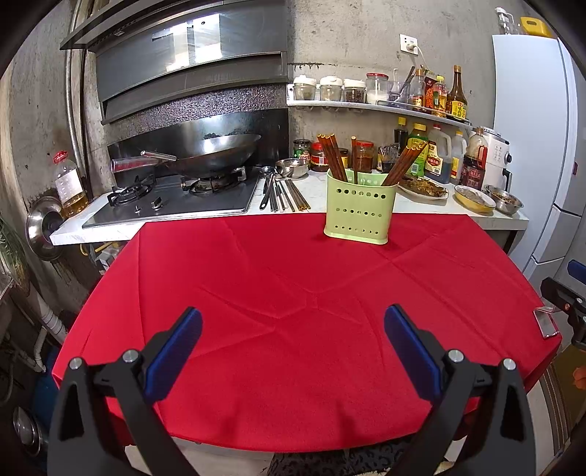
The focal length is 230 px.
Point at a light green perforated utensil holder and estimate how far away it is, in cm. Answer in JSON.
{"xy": [359, 212], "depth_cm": 43.8}
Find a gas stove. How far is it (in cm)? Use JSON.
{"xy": [165, 197], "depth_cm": 70.4}
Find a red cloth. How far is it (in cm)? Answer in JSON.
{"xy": [293, 364], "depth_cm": 25.7}
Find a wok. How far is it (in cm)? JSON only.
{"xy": [214, 156], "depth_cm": 57.1}
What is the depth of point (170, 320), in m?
0.31
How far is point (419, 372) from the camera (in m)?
0.07
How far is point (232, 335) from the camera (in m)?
0.29
